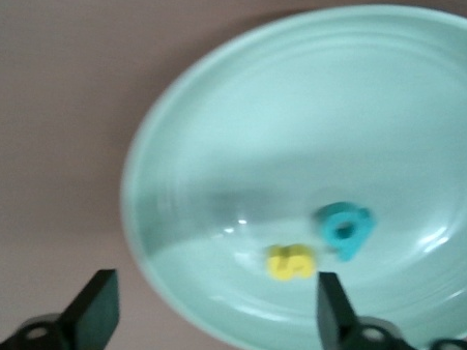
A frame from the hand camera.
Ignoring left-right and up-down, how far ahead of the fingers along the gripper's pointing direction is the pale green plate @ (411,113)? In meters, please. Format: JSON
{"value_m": 0.015}
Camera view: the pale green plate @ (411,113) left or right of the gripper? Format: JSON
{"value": "right"}
